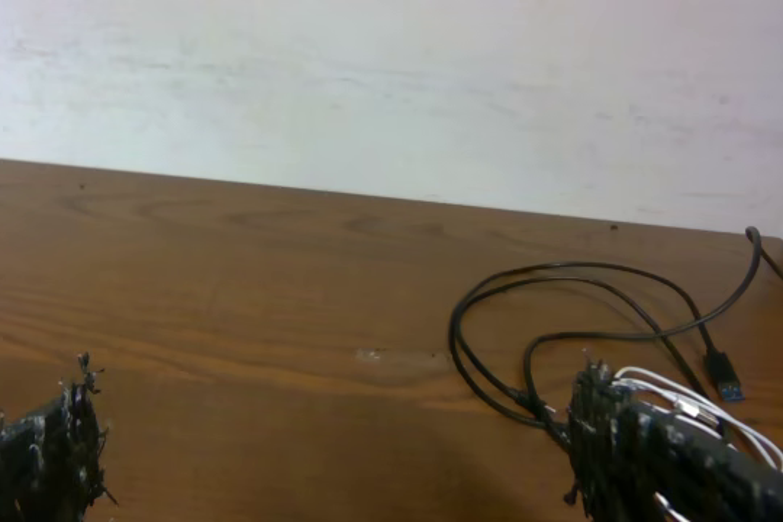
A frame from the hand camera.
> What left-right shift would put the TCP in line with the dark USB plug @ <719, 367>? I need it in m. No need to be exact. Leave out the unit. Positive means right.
+0.30
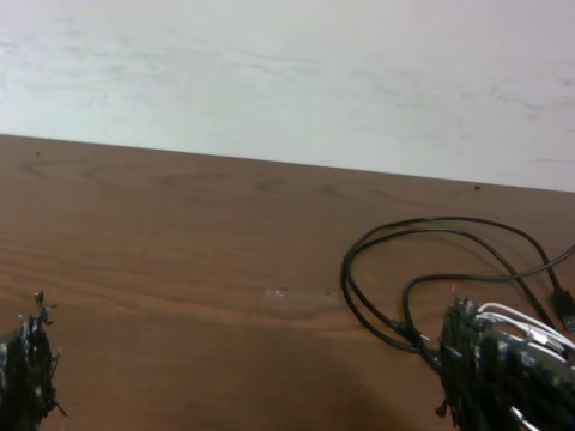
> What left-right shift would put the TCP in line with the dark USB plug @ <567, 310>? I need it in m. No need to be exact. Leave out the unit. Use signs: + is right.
+0.30
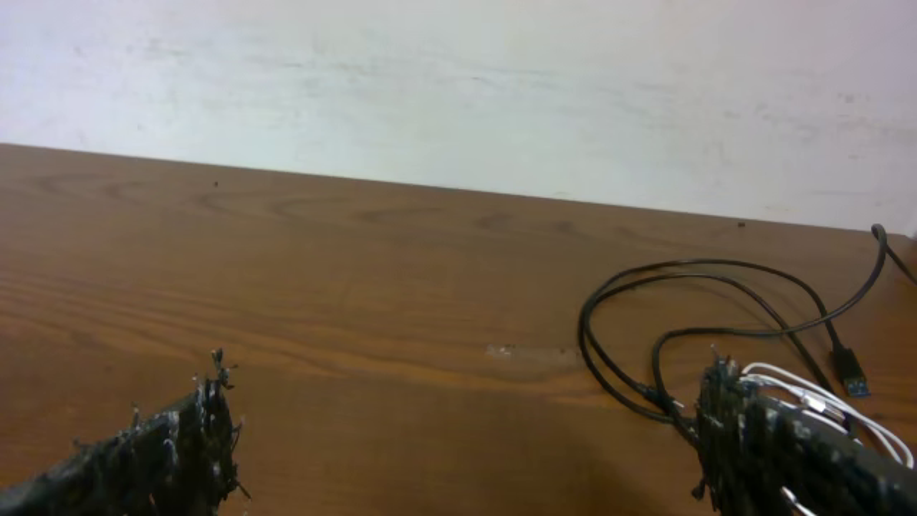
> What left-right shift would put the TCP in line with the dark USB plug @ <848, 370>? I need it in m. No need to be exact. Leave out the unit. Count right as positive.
+0.30
